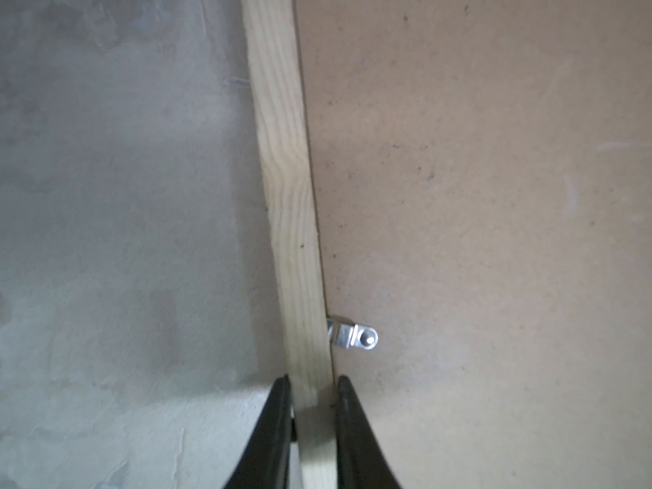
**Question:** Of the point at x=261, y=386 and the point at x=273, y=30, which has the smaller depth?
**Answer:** point at x=273, y=30

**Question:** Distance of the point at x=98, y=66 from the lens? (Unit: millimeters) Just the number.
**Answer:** 88

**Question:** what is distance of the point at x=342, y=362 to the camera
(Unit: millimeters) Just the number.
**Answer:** 112

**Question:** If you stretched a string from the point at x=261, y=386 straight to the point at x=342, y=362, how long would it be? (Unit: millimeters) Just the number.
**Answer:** 34

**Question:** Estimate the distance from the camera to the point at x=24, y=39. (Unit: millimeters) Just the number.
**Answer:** 84

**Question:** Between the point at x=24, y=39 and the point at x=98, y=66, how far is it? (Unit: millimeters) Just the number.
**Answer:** 24

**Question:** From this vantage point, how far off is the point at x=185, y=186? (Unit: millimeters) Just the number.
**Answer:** 97

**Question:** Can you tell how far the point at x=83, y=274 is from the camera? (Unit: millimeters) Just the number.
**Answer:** 97

